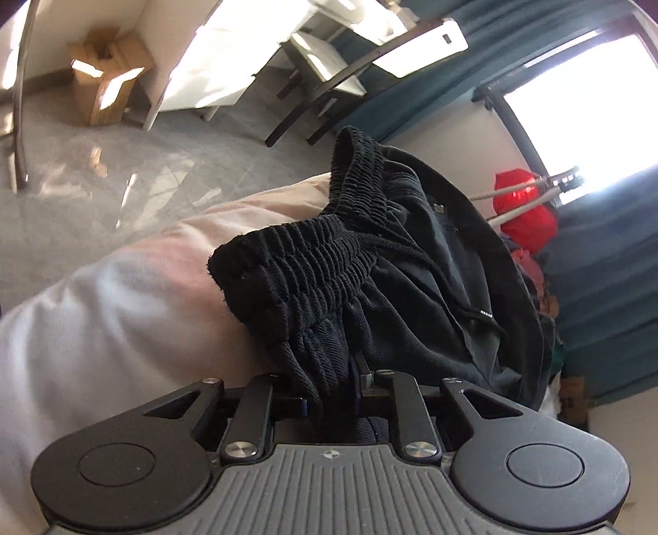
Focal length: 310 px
- measured depth of the red bag: 1.2 meters.
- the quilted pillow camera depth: No quilted pillow visible.
- range point 505,106 to point 257,87: 1.4 meters.
- sensor-to-point 142,91 distance: 0.8 meters.
